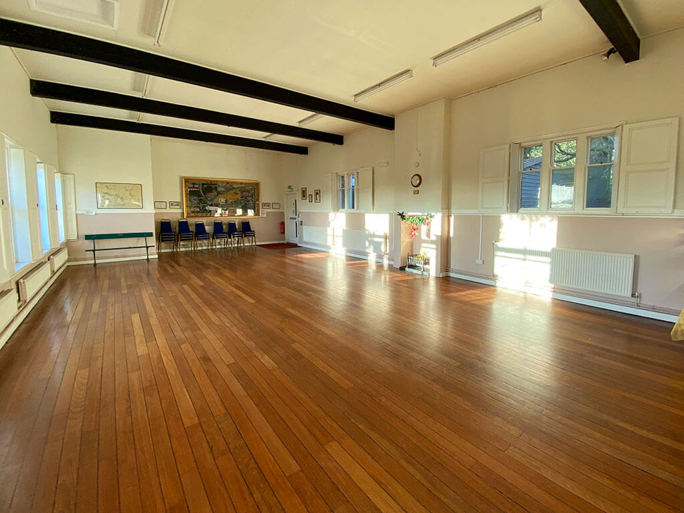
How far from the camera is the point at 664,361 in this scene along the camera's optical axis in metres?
2.92

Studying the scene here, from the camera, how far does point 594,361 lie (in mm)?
2904

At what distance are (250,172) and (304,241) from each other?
3.19m

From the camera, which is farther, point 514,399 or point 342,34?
point 342,34

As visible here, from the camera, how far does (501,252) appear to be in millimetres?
5582

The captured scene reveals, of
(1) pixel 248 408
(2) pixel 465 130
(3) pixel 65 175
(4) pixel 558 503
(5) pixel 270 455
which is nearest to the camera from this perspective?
(4) pixel 558 503

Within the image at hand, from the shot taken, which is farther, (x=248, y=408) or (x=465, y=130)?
(x=465, y=130)

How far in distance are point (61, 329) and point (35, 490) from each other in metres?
2.80

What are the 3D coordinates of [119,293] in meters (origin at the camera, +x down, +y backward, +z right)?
(0.62, -5.31, -3.70)

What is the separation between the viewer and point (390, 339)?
339cm

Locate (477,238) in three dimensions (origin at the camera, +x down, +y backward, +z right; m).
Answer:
(-0.34, -5.96, 2.54)

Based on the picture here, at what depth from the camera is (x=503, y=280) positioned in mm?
5629

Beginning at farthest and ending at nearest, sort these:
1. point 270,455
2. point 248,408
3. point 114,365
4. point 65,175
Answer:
point 65,175, point 114,365, point 248,408, point 270,455

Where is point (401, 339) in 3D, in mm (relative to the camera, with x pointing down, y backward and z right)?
(883, -3391, 627)

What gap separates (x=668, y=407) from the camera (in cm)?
223

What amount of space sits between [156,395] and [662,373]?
4113 millimetres

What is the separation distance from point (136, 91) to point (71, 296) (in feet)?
12.3

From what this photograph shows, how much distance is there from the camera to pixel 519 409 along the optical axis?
7.28 ft

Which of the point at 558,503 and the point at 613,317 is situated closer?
the point at 558,503

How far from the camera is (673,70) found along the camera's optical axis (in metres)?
3.74

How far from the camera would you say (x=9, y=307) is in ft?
11.5

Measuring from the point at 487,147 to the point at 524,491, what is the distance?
210 inches

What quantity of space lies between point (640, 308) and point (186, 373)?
537cm
